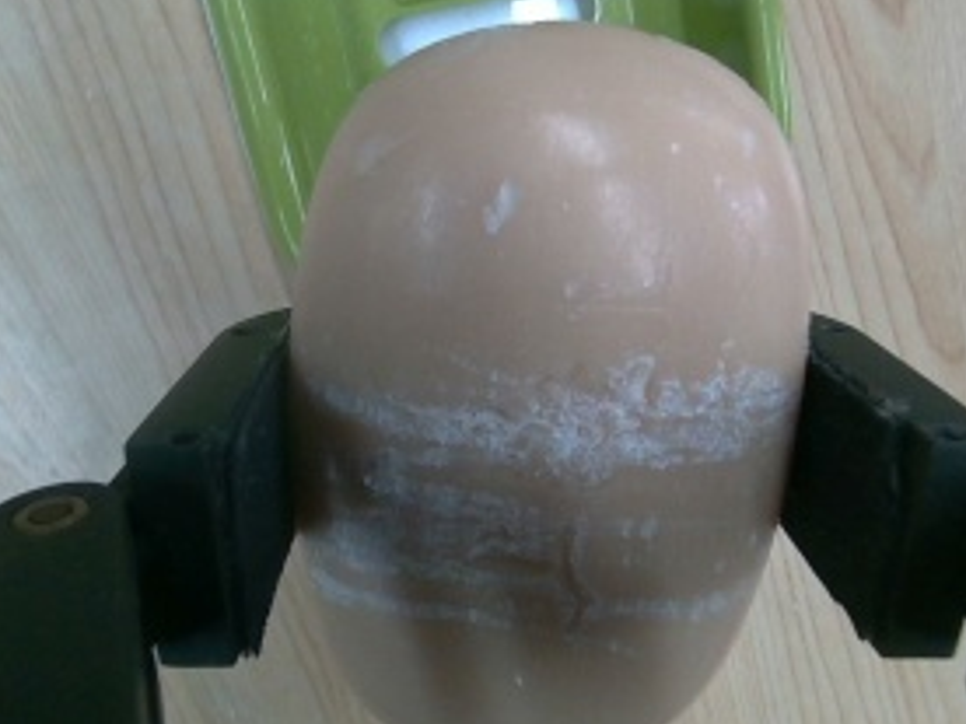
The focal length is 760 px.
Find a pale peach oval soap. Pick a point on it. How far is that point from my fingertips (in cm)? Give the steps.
Where the fingertips would meet: at (548, 383), depth ≈ 11.2 cm
Pale peach oval soap: at (554, 313), depth ≈ 6.9 cm
Ahead = object depth − fingertip depth = 6.9 − 11.2 = -4.3 cm
Right of the fingertips ≈ -0.3 cm
Down from the fingertips ≈ -0.9 cm
Total distance = √(ahead² + right² + down²) = √((-4.3)² + (-0.3)² + (-0.9)²) = 4.4 cm
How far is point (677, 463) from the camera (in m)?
0.07
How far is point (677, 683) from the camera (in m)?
0.09
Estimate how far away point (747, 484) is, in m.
0.08
